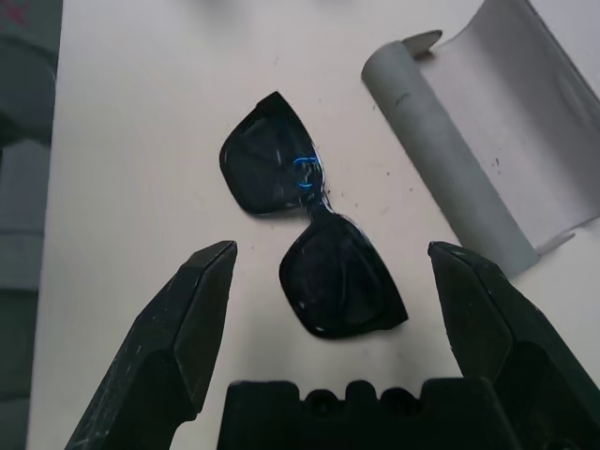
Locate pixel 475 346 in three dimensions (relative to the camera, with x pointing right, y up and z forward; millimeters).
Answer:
(45, -31, 91)

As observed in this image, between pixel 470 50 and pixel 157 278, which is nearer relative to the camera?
pixel 157 278

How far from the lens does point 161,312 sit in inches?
3.29

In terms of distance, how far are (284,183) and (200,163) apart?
5.1cm

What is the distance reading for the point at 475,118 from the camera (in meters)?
0.239

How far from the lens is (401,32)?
25.3cm

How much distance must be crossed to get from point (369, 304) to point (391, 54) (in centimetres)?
14.6

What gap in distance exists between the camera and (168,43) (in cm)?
22.6

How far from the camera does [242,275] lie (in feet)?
0.645

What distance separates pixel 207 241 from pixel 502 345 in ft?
0.498

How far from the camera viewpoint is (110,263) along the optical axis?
188 mm

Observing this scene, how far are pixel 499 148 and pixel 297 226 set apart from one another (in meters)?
0.142

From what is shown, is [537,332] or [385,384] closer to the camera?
[537,332]

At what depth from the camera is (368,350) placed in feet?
0.641

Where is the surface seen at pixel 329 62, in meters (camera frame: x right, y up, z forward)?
(0.021, 0.104, 0.239)

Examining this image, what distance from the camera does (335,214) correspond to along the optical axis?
19.3 centimetres

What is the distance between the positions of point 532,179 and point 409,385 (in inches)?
5.94

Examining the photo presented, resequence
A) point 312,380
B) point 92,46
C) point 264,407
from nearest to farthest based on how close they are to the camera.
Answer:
point 264,407, point 312,380, point 92,46

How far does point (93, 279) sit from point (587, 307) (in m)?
0.281

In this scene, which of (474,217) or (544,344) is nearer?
(544,344)

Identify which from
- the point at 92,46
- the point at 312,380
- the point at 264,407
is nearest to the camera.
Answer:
the point at 264,407

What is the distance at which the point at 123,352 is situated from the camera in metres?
0.074

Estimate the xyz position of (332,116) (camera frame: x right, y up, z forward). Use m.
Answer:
(0.022, 0.066, 0.229)
